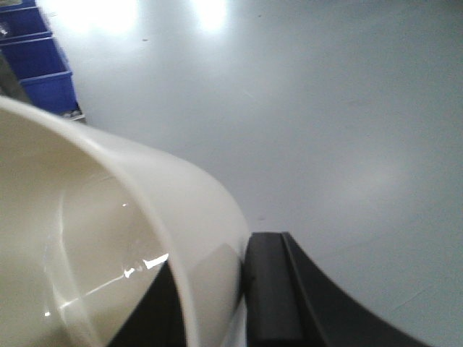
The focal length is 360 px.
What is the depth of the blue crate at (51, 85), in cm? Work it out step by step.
Physical size ~ 32.0 cm
Endpoints: (26, 41), (66, 111)
Size in the image = sqrt((66 - 26)**2 + (111 - 41)**2) = 81 px
Distance from the camera = focal length * physical size / size in the image = 360 * 32.0 / 81 = 142.2 cm
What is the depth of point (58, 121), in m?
0.113
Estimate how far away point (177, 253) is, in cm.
8.7
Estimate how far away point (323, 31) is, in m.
2.033
